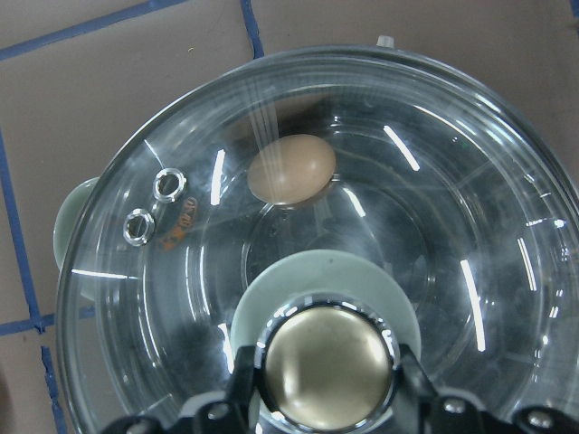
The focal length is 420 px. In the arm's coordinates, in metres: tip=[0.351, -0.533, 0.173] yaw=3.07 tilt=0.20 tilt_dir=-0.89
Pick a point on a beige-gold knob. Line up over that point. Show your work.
Beige-gold knob: at (327, 364)
Where the gripper would land: (322, 371)
Error right in the picture ≈ 0.003 m
Error up in the picture ≈ 0.009 m
Picture right, in the arm's axes = (cos(yaw), sin(yaw)) = (cos(3.07), sin(3.07)) = (-0.997, 0.072)
Picture up, in the arm's axes = (-sin(yaw), cos(yaw)) = (-0.072, -0.997)
Move = error right * picture right + error up * picture up = 0.003 * (-0.997, 0.072) + 0.009 * (-0.072, -0.997) = (-0.004, -0.009) m
New position = tip + move = (0.351, -0.533) + (-0.004, -0.009) = (0.347, -0.542) m
Length of the move = sqrt((-0.004)^2 + (-0.009)^2) = 0.010 m
Already lined up (within 0.02 m)? 0.010 < 0.02, so yes
